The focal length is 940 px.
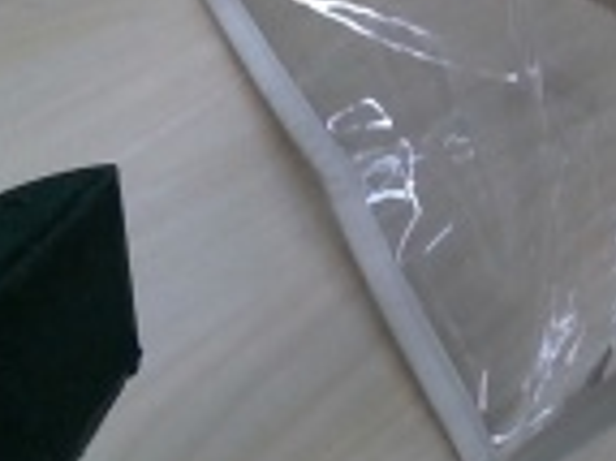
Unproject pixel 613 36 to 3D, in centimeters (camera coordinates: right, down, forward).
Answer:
(11.4, -7.2, 33.2)

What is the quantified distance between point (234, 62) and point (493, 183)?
3.76 inches

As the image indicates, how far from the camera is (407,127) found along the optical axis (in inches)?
12.25

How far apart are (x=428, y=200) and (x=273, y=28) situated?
0.266 ft

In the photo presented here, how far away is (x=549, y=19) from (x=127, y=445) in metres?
0.20

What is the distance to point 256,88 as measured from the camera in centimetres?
31.5

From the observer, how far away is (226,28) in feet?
1.05

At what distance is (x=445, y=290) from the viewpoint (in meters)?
0.29

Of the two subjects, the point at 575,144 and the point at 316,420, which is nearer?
the point at 316,420

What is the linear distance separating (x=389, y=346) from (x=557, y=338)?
53mm

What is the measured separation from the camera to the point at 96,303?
0.305 ft

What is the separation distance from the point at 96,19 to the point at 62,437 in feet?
0.84

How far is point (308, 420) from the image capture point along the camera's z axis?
0.27m

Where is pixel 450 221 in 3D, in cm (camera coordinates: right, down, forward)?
(4.7, -0.3, 29.9)

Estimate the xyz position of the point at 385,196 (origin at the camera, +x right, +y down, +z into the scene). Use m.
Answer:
(0.026, -0.011, 0.301)

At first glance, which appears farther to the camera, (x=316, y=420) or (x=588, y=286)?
(x=588, y=286)

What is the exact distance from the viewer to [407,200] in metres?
0.30

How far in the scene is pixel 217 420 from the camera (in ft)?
0.89

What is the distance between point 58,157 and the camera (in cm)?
30.1
